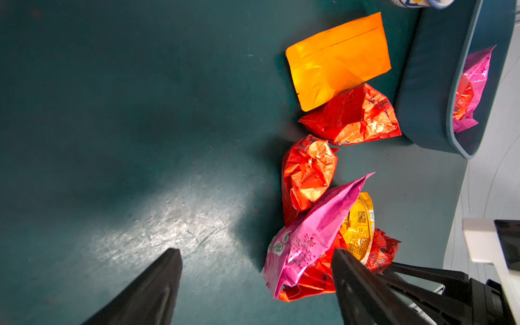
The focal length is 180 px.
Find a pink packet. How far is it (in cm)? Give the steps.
Pixel: (302, 240)
Edges: (266, 281), (360, 178)
Span in the image = sqrt((360 - 266)^2 + (281 - 178)^2) = 139 px
Actual span ≈ 12.2 cm
Depth = focal length * actual span / span in the image = 180 * 12.2 / 139 = 15.8 cm
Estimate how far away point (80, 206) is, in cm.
11.0
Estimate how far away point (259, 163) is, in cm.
16.7
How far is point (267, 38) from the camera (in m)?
0.153
